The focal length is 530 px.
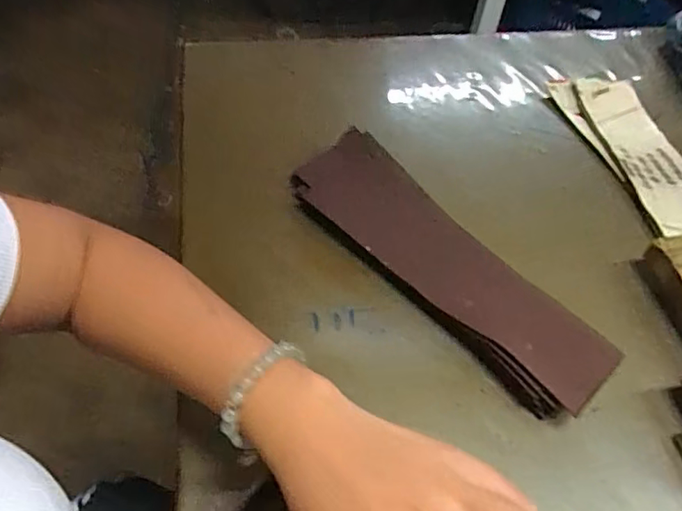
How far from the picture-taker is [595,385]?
38.8cm

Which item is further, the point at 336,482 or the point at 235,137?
the point at 235,137

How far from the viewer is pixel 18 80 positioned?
1054mm

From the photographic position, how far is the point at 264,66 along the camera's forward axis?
72.0 centimetres

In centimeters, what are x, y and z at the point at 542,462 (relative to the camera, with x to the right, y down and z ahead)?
(14.0, 14.4, 37.1)

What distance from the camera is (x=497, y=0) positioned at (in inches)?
53.40

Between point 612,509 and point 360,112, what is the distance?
599 mm

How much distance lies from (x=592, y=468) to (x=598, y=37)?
60.8 cm

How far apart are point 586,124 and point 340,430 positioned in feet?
1.621

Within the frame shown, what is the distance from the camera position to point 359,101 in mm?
772

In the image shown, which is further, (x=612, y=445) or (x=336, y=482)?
(x=612, y=445)

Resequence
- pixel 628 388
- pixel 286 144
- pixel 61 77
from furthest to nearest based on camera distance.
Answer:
pixel 61 77 > pixel 286 144 > pixel 628 388

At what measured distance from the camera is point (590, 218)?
0.520 m

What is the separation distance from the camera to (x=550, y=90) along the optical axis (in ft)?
2.086

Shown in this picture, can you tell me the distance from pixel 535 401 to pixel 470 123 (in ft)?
1.540

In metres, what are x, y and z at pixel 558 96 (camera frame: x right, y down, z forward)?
(0.257, -0.188, 0.627)

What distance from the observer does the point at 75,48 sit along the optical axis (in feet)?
3.156

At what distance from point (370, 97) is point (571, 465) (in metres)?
0.558

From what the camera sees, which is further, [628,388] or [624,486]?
[628,388]

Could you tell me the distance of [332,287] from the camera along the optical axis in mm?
449

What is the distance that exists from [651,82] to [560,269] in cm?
36.6

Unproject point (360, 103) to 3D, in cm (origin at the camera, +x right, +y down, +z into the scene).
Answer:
(2.9, -22.0, 77.5)

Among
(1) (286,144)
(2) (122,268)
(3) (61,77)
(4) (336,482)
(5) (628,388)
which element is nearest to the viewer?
(4) (336,482)
